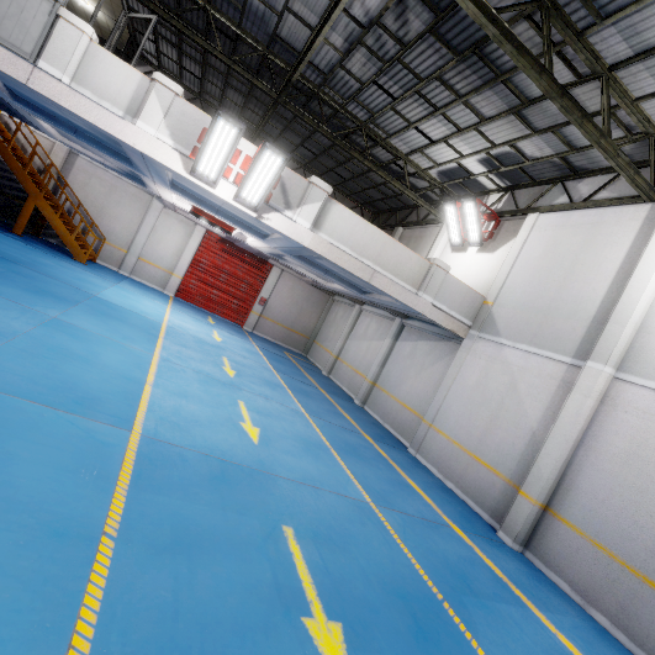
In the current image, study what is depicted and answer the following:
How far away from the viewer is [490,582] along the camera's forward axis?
19.2 ft

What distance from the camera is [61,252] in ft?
54.0

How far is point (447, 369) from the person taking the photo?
484 inches

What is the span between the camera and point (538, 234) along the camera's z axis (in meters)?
11.1

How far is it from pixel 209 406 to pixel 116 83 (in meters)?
6.68

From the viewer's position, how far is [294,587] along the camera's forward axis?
12.3 feet

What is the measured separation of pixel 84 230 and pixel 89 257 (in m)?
1.64

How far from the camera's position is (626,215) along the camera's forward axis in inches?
358

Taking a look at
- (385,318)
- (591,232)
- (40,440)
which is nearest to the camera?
(40,440)

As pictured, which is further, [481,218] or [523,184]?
[481,218]

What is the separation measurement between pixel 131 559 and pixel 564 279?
10.4 meters

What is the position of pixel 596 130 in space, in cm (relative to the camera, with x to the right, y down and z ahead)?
(529, -388, 774)

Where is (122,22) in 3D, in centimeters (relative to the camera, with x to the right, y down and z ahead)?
(-522, -778, 1028)

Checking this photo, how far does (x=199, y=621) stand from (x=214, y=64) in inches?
696

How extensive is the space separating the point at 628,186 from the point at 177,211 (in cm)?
1746

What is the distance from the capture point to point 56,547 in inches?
116

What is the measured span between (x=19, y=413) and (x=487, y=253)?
12.7 m

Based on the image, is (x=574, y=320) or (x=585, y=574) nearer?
(x=585, y=574)

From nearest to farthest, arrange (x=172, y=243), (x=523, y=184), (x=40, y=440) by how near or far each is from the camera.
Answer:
(x=40, y=440) < (x=523, y=184) < (x=172, y=243)

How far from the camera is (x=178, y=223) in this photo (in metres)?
19.5

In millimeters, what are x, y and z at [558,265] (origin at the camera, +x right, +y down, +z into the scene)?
(5951, -1583, 10109)

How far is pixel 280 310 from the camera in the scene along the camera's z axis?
2198 cm

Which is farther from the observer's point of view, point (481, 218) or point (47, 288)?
point (481, 218)
